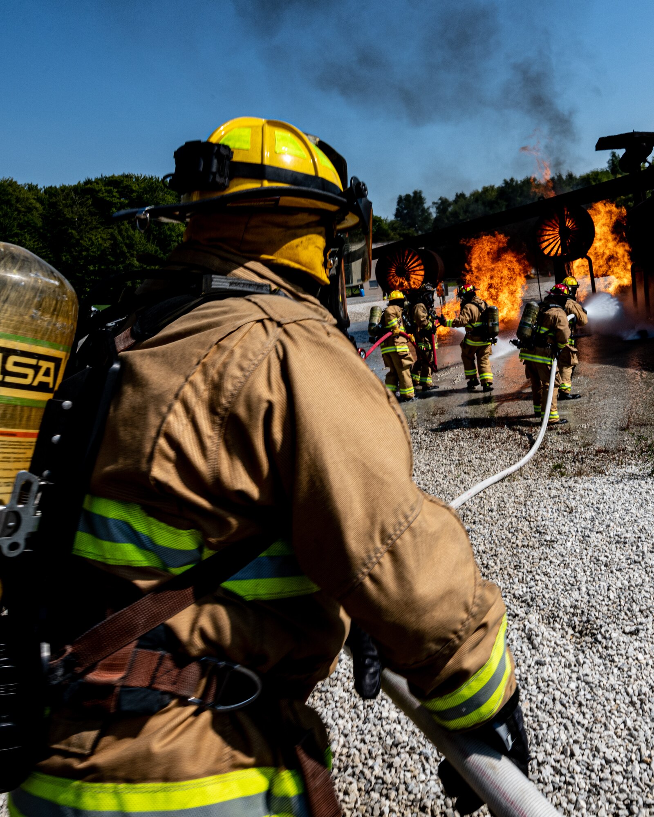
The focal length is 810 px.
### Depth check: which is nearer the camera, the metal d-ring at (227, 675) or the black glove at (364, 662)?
The metal d-ring.

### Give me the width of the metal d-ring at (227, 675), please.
Approx. 6.2 centimeters.

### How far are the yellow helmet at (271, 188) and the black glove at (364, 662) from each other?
Approx. 73.4 centimeters.

